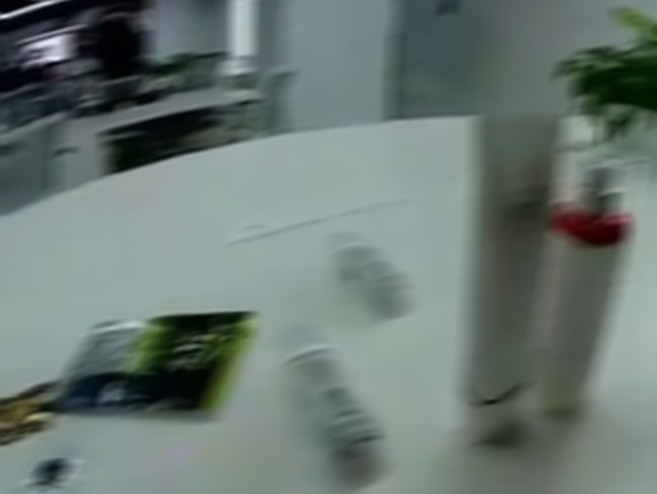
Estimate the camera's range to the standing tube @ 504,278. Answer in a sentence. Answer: Looking through the camera, the standing tube @ 504,278 is about 0.220m away.
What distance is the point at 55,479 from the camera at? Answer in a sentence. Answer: The point at 55,479 has a depth from the camera of 0.270m.
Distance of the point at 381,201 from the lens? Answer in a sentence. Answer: Seen from the camera, the point at 381,201 lies at a depth of 0.680m.
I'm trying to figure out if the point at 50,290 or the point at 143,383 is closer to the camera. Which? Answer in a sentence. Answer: Of the point at 50,290 and the point at 143,383, nearest the camera position is the point at 143,383.
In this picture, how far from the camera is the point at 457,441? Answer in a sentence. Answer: From where the picture was taken, the point at 457,441 is about 0.268m away.
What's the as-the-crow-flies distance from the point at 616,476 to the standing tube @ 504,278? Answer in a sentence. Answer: Measured in 3D, the distance from the point at 616,476 to the standing tube @ 504,278 is 0.139m.
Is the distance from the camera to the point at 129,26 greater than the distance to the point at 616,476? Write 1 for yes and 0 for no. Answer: 1
